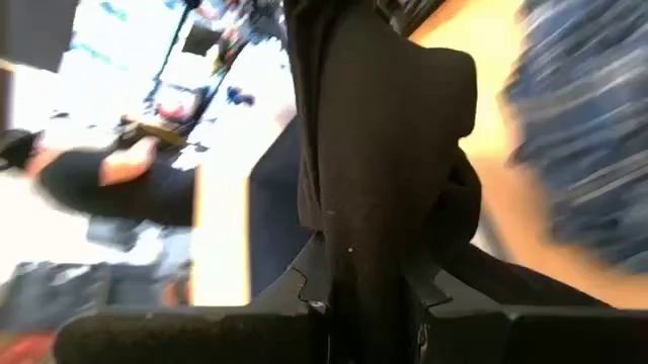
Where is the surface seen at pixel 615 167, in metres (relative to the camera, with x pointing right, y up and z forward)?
(0.271, 0.017, 0.305)

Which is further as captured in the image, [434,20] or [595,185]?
[434,20]

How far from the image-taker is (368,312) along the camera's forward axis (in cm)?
7.8

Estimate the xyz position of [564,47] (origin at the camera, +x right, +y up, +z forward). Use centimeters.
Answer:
(26.7, 15.6, 36.4)

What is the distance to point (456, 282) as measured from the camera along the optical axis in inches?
2.65

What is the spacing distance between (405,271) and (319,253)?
0.022 m

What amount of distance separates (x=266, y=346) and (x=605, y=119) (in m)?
0.401

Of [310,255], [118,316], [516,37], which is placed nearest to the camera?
[118,316]

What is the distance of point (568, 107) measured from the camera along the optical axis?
0.345m

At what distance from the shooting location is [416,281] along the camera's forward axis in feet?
0.224

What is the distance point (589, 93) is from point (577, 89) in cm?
1.4

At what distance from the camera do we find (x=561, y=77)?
1.178 ft

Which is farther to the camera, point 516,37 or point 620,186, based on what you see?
point 516,37

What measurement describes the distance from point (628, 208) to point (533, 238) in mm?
133

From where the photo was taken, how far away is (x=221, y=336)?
0.035 metres

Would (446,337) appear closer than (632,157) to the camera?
Yes

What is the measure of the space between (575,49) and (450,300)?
1.375 ft

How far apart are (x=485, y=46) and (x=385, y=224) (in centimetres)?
56.0

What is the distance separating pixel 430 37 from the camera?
0.624m

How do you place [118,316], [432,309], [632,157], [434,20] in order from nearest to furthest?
[118,316] < [432,309] < [632,157] < [434,20]

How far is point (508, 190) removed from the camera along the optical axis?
0.458 m

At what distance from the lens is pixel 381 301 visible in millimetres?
79

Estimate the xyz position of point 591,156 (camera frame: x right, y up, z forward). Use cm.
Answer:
(26.5, 2.9, 32.4)
